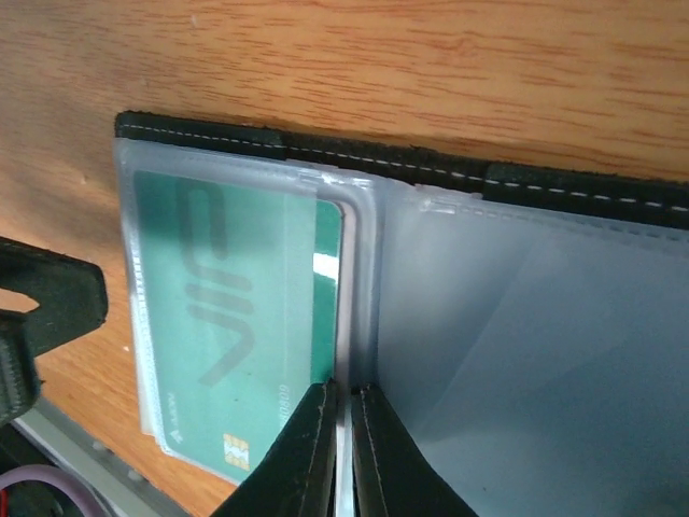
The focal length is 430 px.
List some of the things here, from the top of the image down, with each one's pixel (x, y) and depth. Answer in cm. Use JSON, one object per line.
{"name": "green plastic card", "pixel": [238, 284], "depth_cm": 9.5}
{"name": "clear plastic card holder", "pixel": [537, 360], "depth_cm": 7.3}

